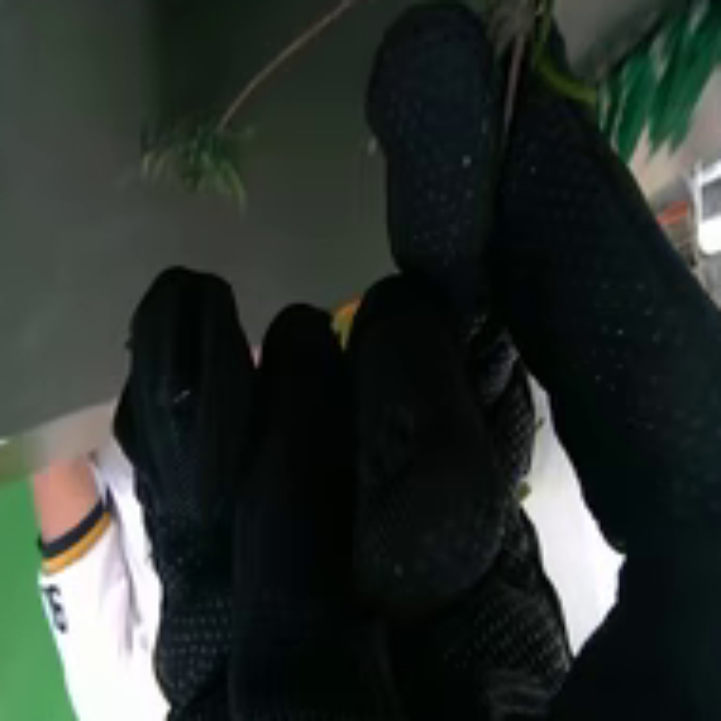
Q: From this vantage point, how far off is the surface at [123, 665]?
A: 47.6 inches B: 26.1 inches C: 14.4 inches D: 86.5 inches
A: B
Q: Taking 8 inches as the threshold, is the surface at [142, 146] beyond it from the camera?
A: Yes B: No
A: B
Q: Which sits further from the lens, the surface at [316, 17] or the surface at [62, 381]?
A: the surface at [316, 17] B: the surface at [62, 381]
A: B
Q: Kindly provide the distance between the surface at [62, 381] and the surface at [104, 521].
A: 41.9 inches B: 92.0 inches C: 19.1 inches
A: C
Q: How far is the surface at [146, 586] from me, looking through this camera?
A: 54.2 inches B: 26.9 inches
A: B
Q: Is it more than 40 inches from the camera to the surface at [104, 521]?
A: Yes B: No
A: B
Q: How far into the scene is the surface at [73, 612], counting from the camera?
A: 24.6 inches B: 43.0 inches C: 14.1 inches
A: A
